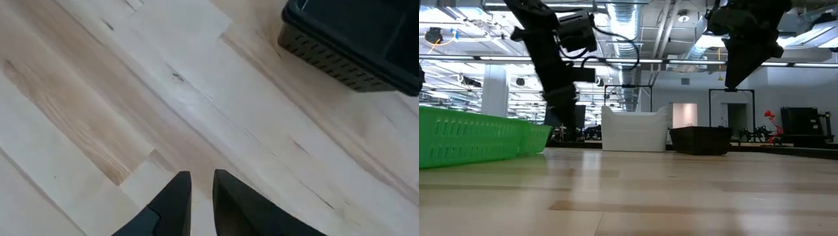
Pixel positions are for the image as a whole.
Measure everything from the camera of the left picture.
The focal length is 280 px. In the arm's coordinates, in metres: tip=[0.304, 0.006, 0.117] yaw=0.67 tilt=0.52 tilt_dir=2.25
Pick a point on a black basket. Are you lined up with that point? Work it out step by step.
Black basket: at (369, 28)
Spot straight below the gripper: (186, 181)
Error right in the picture ≈ 0.170 m
Error up in the picture ≈ 0.142 m
Picture right, in the arm's axes = (cos(yaw), sin(yaw)) = (cos(0.67), sin(0.67)) = (0.784, 0.621)
Picture up, in the arm's axes = (-sin(yaw), cos(yaw)) = (-0.621, 0.784)
Move = error right × picture right + error up × picture up = 0.170 × (0.784, 0.621) + 0.142 × (-0.621, 0.784) = (0.045, 0.217) m
New position = tip + move = (0.304, 0.006) + (0.045, 0.217) = (0.349, 0.223) m
Length of the move = √(0.045² + 0.217²) = 0.222 m
Lined up (within 0.02 m)? 0.222 ≥ 0.02, so no
